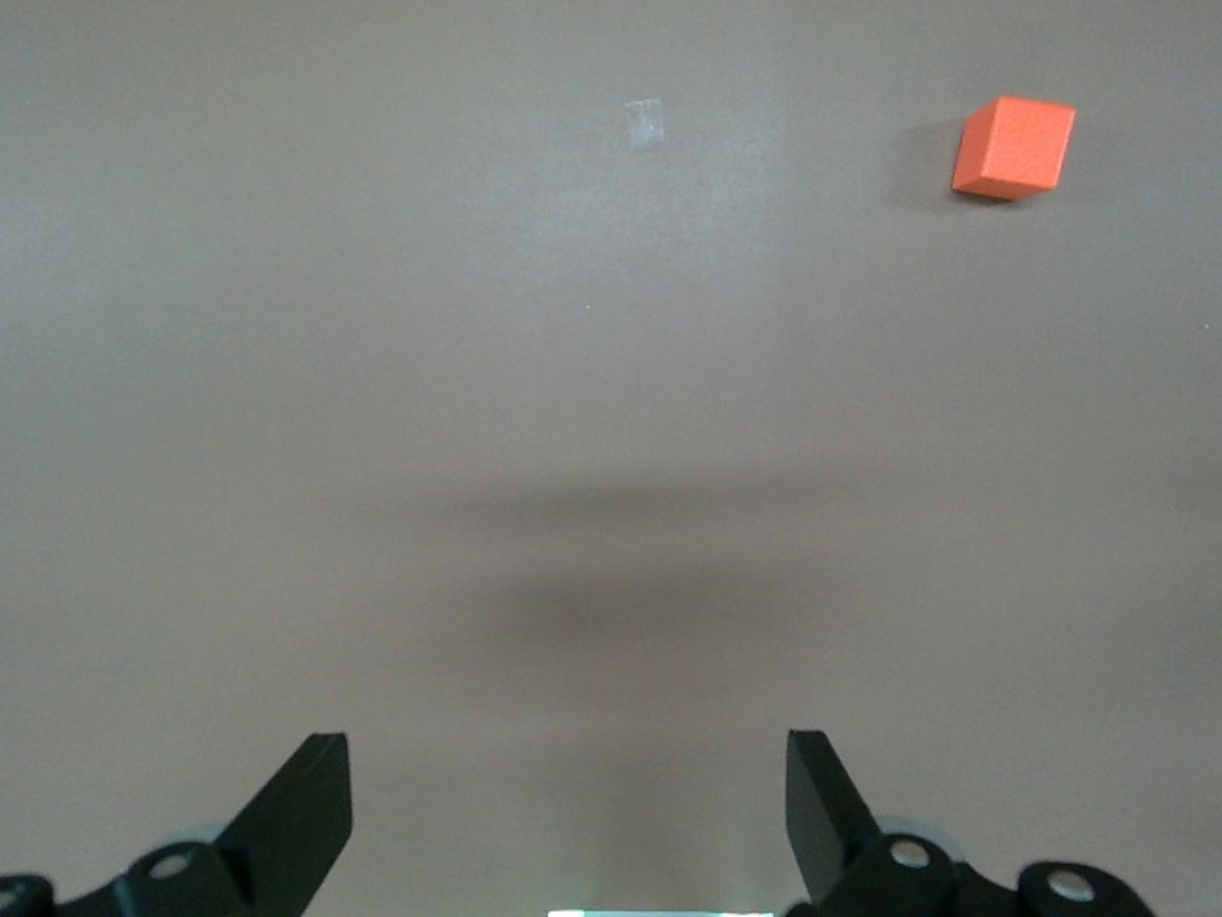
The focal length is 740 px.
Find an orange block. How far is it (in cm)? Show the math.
Pixel: (1016, 142)
Opposite edges: (962, 137), (1063, 159)
Span in pixels = √((1063 − 962)² + (159 − 137)²) = 103 px
Actual span ≈ 6.4 cm
Depth = focal length × actual span / span in pixels = 740 × 6.4 / 103 = 46.0 cm
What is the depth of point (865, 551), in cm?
56.8
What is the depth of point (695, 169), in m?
0.52
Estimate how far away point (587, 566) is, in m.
0.58
